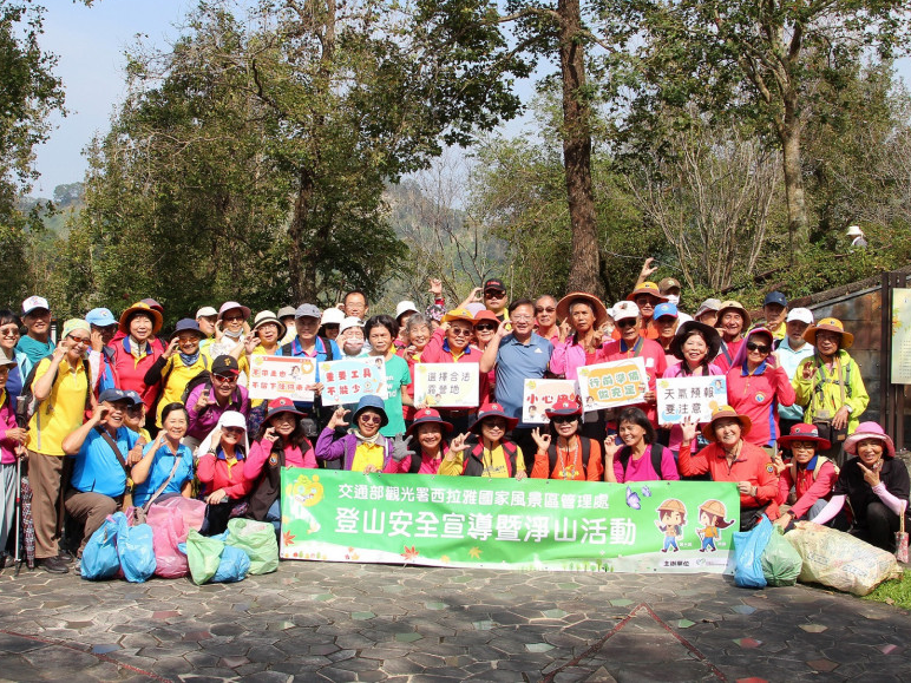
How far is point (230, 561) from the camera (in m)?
6.97
